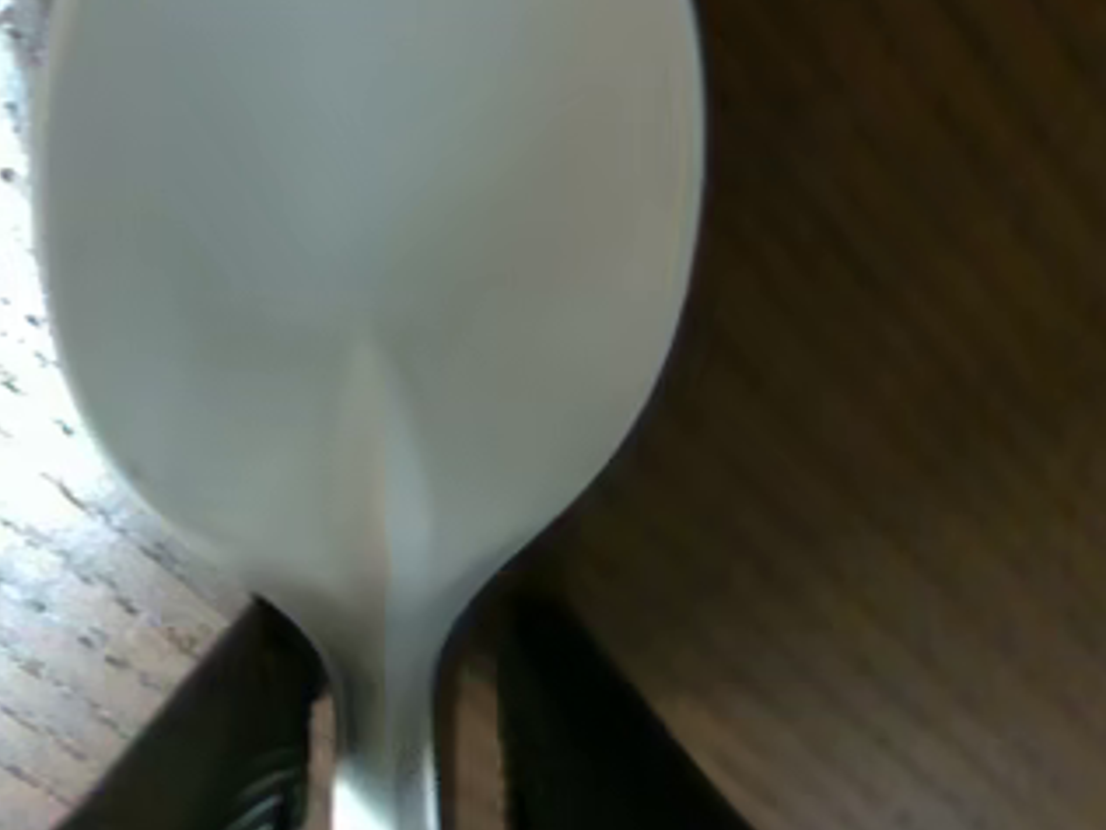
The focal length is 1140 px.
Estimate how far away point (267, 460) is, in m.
0.081
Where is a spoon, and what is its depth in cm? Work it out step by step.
Location: (372, 131)
Edge pixels: (43, 250), (691, 250)
Span in the image = 691 - 43 = 648 px
True span ≈ 4.3 cm
Distance = focal length × true span / span in the image = 1140 × 4.3 / 648 = 7.6 cm
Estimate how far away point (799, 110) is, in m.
0.074
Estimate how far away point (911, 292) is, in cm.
8.0
